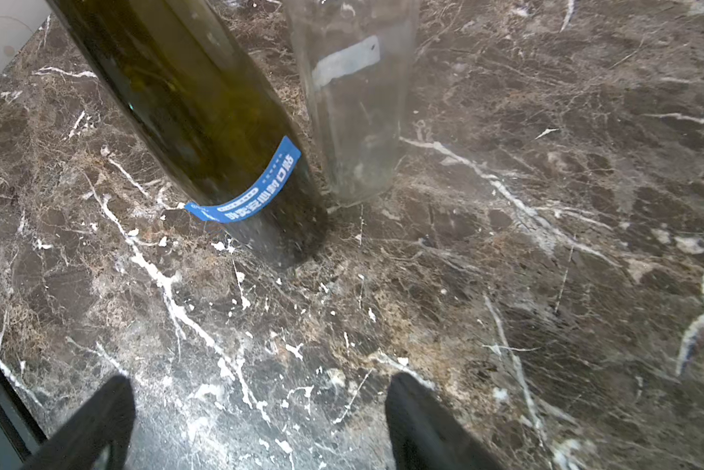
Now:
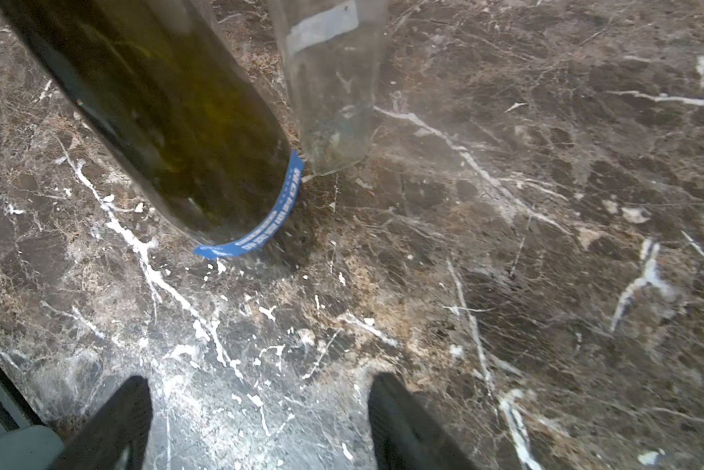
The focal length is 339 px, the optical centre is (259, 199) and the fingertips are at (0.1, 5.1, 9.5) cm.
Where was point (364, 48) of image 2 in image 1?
[388, 80]
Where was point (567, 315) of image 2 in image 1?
[623, 356]
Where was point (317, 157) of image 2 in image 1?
[341, 188]
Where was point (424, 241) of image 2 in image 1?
[458, 274]
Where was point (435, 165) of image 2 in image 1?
[465, 195]
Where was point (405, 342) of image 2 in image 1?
[443, 384]
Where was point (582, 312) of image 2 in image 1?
[640, 353]
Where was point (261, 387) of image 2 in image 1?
[290, 432]
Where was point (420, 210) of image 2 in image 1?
[452, 242]
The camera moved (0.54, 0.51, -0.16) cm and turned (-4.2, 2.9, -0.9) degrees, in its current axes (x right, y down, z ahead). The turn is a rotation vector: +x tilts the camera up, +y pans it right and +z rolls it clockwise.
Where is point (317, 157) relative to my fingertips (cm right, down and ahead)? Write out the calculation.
Same point in image 1: (341, 188)
Lens distortion: small
Corrected for the turn = (341, 188) rotated by (4.2, -2.9, 0.9) degrees = (324, 164)
Parallax in x = 324 - 317 = 7 px, too small to triangulate
Estimated depth ~ 28.6 cm
Right of the camera ~ 4.9 cm
Down from the camera ~ -3.3 cm
Offset = (right, down, depth) - fingertips = (4.9, -3.3, 28.6) - (0.1, 5.1, 9.5) = (4.8, -8.4, 19.1) cm
Would the fingertips close on that exact spot? no
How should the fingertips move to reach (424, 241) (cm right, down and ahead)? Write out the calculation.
Same point in image 1: (458, 274)
Lens distortion: small
Corrected for the turn = (458, 274) rotated by (4.2, -2.9, 0.9) degrees = (432, 249)
Parallax in x = 432 - 424 = 8 px, too small to triangulate
Estimated depth ~ 27.4 cm
Right of the camera ~ 13.3 cm
Down from the camera ~ 3.2 cm
Offset = (right, down, depth) - fingertips = (13.3, 3.2, 27.4) - (0.1, 5.1, 9.5) = (13.2, -1.9, 17.9) cm
Would the fingertips close on that exact spot? no
